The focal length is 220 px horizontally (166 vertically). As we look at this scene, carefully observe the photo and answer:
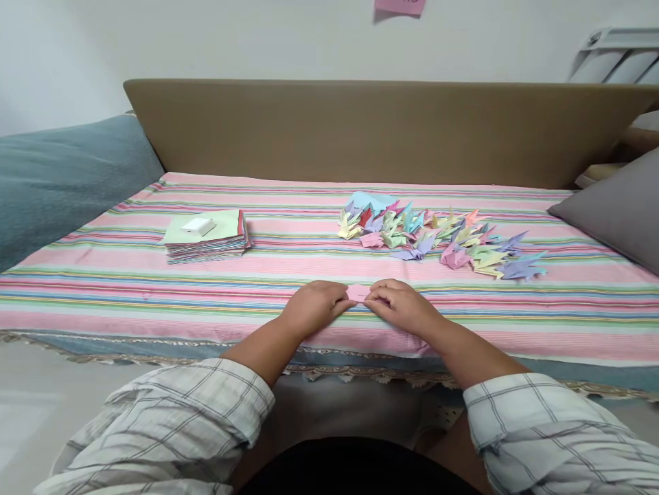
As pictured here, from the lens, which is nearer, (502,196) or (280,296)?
(280,296)

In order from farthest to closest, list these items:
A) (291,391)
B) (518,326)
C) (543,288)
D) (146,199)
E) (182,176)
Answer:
1. (182,176)
2. (146,199)
3. (291,391)
4. (543,288)
5. (518,326)

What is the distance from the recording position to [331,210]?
2.035ft

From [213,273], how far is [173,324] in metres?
0.121

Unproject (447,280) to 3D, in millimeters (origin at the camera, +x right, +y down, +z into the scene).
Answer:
(220, 82, 411)

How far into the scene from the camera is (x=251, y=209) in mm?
595

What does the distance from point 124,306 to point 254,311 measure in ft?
0.740

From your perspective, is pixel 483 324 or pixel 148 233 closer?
pixel 483 324

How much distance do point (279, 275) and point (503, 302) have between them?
0.389 m

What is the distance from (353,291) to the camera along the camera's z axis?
0.375m

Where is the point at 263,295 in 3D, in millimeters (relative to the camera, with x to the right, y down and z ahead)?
(-112, 106, 369)

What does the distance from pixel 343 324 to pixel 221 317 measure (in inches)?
7.65

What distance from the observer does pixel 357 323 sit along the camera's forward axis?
33.9cm

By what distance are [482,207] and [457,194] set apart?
10.4 cm

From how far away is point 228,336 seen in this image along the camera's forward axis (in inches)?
13.97

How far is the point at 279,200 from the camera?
640mm

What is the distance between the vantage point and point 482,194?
2.358ft

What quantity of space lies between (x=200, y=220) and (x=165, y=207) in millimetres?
284

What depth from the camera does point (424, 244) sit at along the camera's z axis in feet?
1.506

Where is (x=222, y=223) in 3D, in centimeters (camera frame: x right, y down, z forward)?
(-22.6, -6.8, 46.3)

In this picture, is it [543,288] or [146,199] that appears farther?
[146,199]

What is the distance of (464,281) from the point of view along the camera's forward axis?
1.338ft

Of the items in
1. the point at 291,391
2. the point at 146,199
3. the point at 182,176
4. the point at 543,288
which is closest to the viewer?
the point at 543,288
